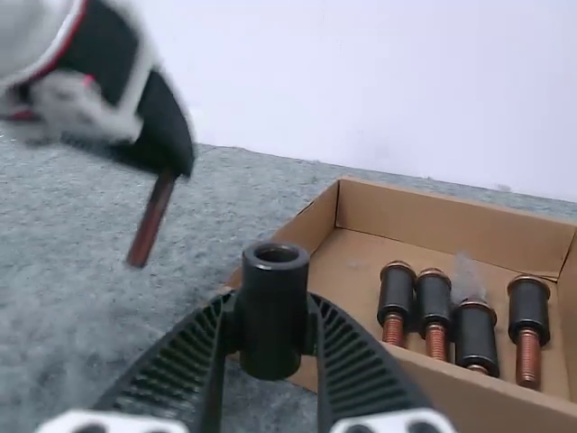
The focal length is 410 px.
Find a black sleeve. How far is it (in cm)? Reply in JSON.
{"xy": [272, 308], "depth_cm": 10.6}
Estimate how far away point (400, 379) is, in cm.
8.3
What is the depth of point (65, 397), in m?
0.175
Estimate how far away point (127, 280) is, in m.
0.253
